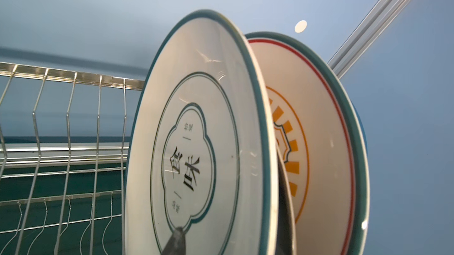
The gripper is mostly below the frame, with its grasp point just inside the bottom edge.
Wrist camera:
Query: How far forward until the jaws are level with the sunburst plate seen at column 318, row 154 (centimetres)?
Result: About 4.3 cm.
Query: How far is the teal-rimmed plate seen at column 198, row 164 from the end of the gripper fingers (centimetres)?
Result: About 6.4 cm.
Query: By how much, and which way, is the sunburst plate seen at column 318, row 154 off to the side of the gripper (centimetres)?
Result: Right by 6.3 cm.
